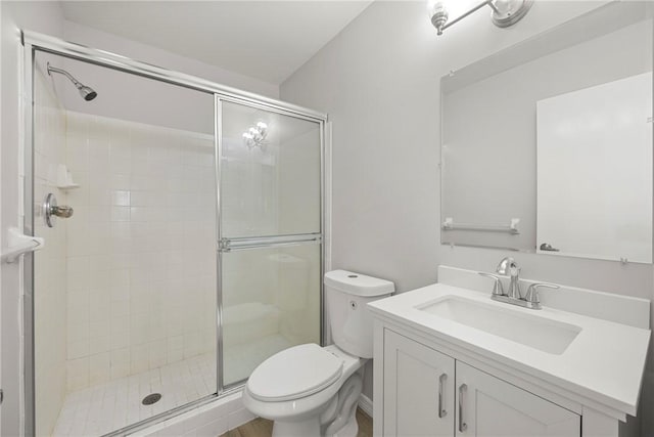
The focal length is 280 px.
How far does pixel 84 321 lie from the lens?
1.90 metres

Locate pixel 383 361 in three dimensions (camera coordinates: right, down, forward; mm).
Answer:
(212, 534, 1048)

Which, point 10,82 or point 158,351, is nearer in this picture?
point 10,82

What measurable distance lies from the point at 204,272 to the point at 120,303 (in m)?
0.59

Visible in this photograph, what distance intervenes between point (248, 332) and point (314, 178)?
1.12 meters

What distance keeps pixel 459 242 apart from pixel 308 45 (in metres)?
1.75

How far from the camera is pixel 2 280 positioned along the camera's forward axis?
0.89 meters

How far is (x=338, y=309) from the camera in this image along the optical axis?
1.62 m

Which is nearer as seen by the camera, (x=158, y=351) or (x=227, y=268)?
(x=227, y=268)

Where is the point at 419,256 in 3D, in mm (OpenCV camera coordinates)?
(472, 193, 1432)

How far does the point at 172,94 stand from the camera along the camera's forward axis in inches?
86.5

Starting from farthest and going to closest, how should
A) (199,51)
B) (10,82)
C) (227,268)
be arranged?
(199,51)
(227,268)
(10,82)

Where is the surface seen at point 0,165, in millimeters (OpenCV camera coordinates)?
(-1010, -164, 868)

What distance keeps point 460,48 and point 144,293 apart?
2516mm

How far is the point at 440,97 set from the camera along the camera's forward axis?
1.33m

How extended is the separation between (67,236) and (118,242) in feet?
0.88

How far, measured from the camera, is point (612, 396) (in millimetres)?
539

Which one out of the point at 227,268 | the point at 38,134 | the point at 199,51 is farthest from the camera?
the point at 199,51

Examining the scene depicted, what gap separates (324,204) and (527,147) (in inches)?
49.8

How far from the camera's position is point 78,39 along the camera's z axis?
72.1 inches

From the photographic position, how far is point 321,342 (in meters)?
2.11

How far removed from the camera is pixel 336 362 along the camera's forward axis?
1438 millimetres
